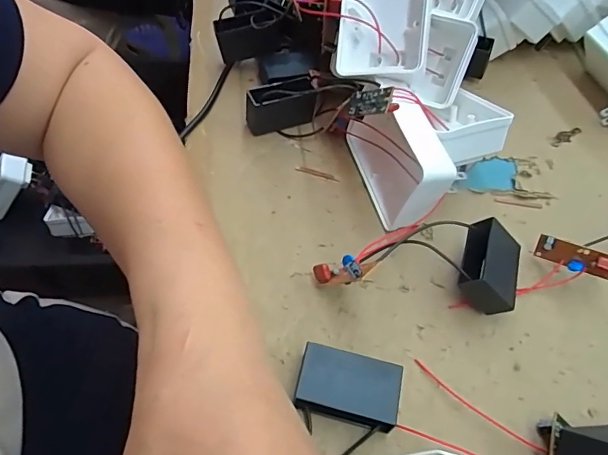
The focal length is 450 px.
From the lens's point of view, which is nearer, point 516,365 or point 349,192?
point 516,365

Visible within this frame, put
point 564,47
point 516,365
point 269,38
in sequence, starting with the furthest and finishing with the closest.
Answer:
point 564,47 > point 269,38 > point 516,365

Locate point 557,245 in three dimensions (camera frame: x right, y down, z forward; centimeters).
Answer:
(15.2, 1.1, 26.9)

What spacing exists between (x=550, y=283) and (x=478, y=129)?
0.102 m

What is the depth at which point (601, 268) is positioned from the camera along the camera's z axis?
0.257m

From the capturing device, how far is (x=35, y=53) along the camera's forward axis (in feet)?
0.742

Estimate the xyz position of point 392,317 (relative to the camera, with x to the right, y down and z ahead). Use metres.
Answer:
(0.050, 0.051, 0.253)

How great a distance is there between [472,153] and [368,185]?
69mm

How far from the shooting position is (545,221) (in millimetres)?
304

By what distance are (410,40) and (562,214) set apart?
6.17 inches

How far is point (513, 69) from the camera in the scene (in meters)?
0.410

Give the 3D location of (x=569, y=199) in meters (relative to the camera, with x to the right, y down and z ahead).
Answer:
(0.185, -0.019, 0.314)

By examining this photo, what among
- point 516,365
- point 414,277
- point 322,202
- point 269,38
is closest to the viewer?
point 516,365

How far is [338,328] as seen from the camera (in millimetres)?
246

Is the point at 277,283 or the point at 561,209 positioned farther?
the point at 561,209

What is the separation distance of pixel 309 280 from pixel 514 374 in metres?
0.120

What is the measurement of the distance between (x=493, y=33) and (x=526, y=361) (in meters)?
0.267

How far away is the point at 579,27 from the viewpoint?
0.399 metres

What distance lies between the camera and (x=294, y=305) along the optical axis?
25.2cm

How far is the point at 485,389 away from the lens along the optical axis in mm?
231

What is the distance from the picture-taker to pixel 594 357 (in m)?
0.246

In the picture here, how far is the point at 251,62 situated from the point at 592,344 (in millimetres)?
312

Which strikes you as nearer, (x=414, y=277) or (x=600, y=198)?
(x=414, y=277)
